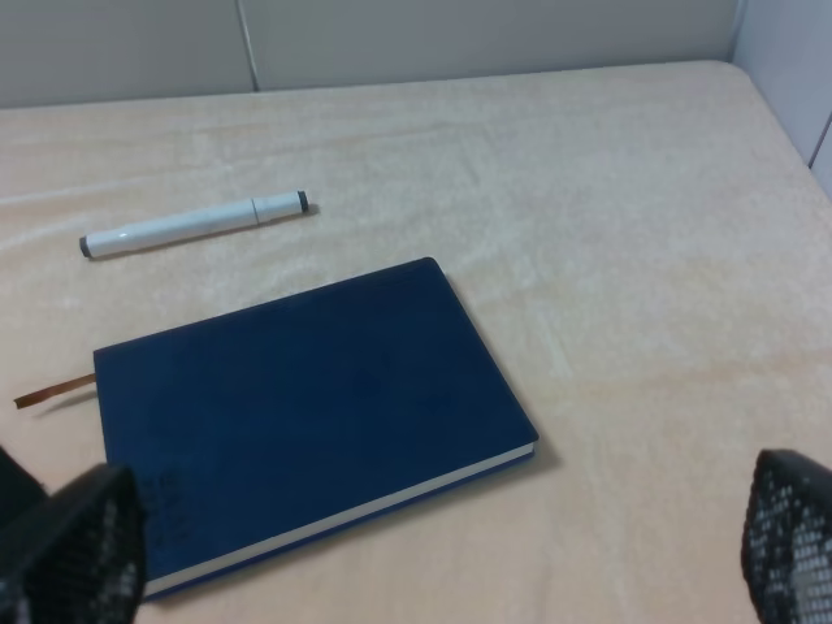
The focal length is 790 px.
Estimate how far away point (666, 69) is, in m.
0.656
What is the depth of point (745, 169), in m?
0.571
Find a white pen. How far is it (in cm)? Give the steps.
Pixel: (247, 213)
Opposite edges: (80, 249), (307, 200)
Apparent span = √((307 − 80)² + (249 − 200)²) = 232 px
Actual span ≈ 14.8 cm
Depth = focal length × actual span / apparent span = 790 × 14.8 / 232 = 50.4 cm
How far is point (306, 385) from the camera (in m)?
0.430
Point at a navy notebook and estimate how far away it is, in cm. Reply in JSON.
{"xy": [278, 423], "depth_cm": 41.4}
